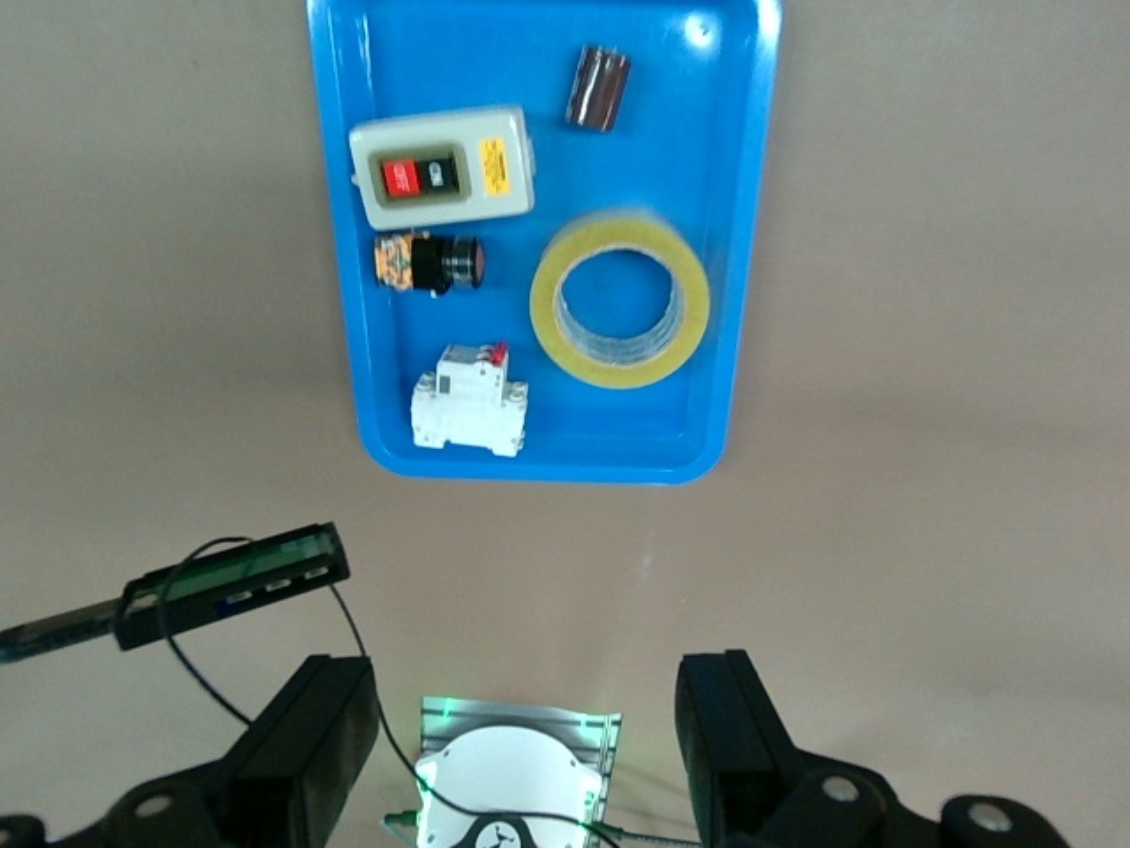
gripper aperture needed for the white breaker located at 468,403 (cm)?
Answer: 7.9cm or so.
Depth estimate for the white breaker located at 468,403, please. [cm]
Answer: Around 47.3cm.
